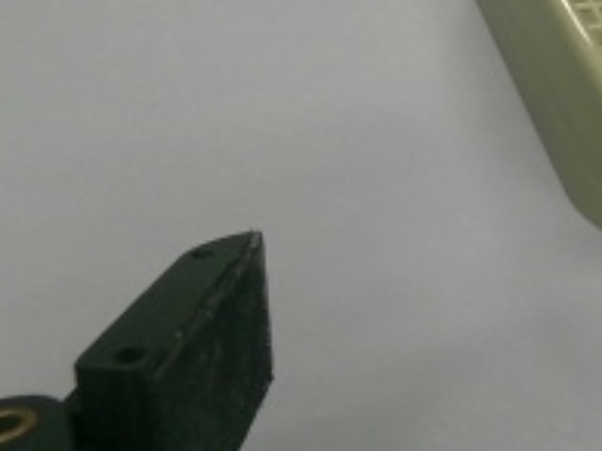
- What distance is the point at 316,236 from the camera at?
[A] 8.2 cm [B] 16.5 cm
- B
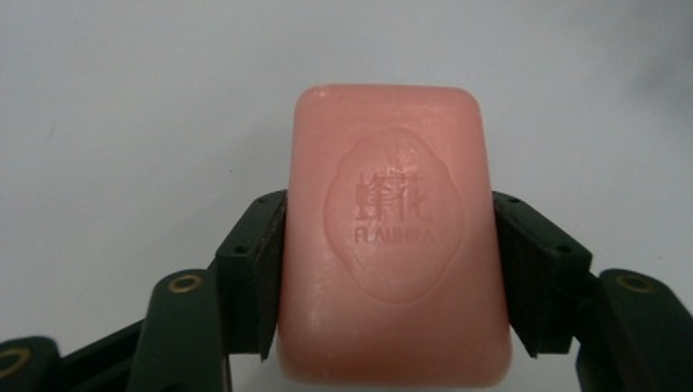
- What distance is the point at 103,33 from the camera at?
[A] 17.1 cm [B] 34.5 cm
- A
